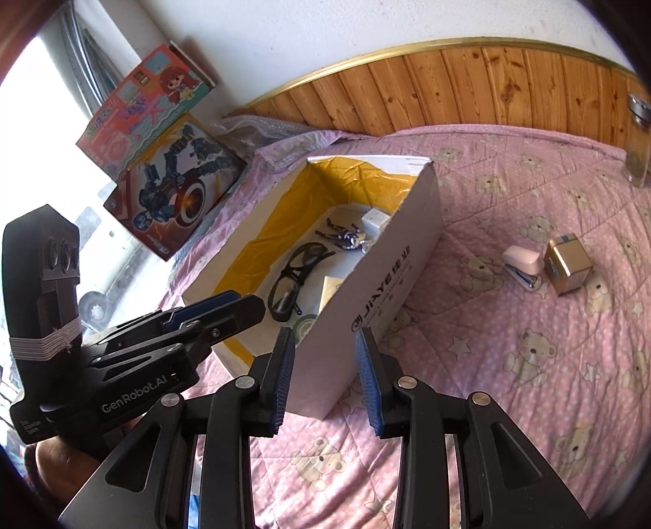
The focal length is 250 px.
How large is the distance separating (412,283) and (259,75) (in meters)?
0.755

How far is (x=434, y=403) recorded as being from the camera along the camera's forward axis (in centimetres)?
6.5

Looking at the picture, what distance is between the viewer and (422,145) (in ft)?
1.600

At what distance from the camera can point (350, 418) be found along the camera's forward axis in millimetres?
237

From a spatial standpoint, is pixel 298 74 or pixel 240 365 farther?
pixel 298 74

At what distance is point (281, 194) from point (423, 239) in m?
0.234

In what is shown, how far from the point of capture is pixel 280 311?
0.360 m

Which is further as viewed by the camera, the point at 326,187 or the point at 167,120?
the point at 167,120

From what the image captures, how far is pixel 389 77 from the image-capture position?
0.446 meters

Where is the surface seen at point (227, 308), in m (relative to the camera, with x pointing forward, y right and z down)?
(0.138, -0.055, 0.023)

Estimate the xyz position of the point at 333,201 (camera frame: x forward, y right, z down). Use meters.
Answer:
(0.453, 0.019, -0.125)

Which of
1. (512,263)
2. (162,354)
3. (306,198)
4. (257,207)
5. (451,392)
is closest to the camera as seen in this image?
(162,354)

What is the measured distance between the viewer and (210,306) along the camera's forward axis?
16.2cm

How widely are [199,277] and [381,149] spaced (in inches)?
19.38

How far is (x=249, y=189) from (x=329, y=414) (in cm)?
65.2

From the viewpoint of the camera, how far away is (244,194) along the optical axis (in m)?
0.703

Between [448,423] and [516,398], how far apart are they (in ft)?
0.650

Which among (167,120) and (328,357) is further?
(167,120)

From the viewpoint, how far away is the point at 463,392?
0.200 m

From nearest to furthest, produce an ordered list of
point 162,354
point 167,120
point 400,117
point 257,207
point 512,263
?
point 162,354, point 512,263, point 257,207, point 400,117, point 167,120

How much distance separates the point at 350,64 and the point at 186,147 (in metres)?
0.582

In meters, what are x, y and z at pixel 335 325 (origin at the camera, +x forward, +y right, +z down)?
(0.203, 0.011, 0.046)

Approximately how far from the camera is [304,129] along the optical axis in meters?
0.687
